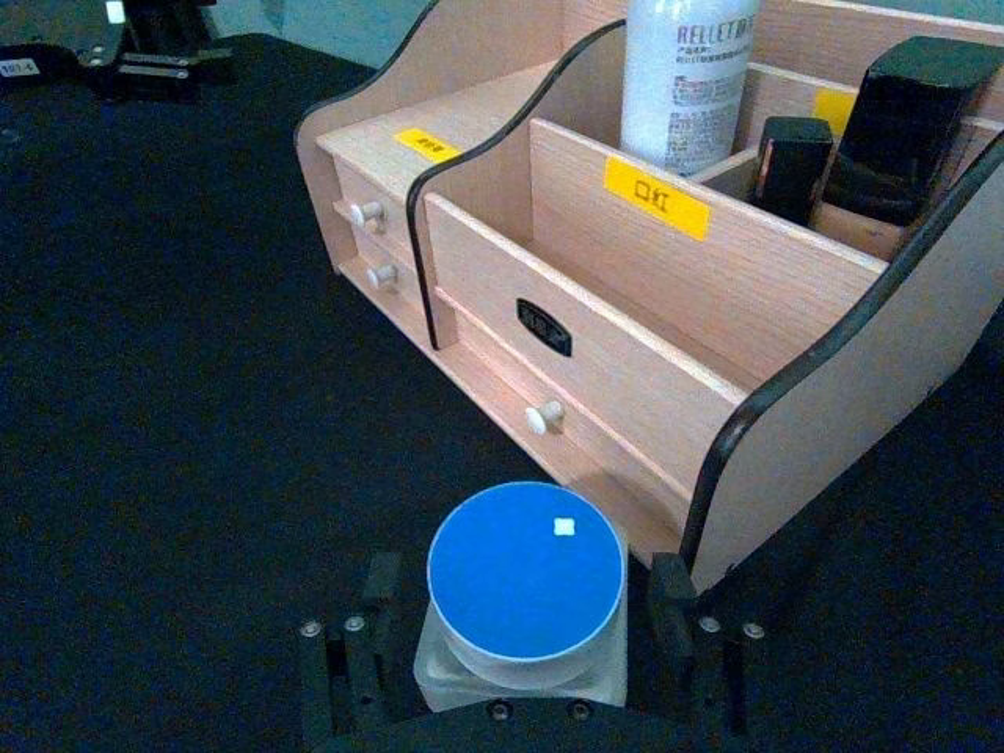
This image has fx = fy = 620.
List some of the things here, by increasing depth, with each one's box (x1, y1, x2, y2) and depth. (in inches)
- wooden storage box: [296, 0, 1004, 588], 6.7 in
- white spray can: [621, 0, 761, 176], 8.3 in

